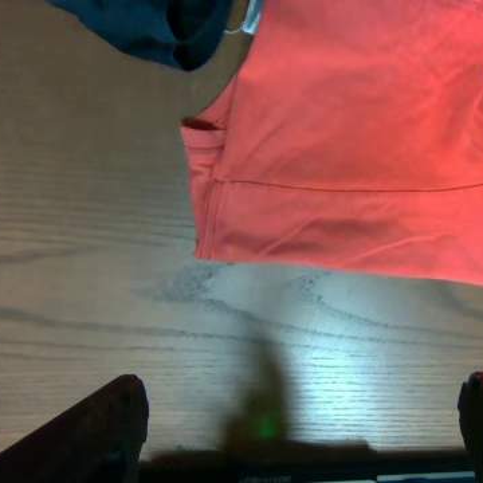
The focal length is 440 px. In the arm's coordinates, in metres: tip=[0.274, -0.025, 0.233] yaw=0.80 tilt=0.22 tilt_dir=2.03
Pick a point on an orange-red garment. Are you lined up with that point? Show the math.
Orange-red garment: at (452, 140)
Going straight down, the gripper lands at: (279, 210)
Gap right in the picture ≈ 0.126 m
Gap up in the picture ≈ 0.053 m
Picture right, in the arm's axes = (cos(yaw), sin(yaw)) = (cos(0.80), sin(0.80)) = (0.697, 0.717)
Picture up, in the arm's axes = (-sin(yaw), cos(yaw)) = (-0.717, 0.697)
Move = gap right × picture right + gap up × picture up = 0.126 × (0.697, 0.717) + 0.053 × (-0.717, 0.697) = (0.050, 0.127) m
New position = tip + move = (0.274, -0.025) + (0.050, 0.127) = (0.324, 0.102) m
Length of the move = √(0.050² + 0.127²) = 0.136 m
Lined up (within 0.02 m)? 0.136 ≥ 0.02, so no
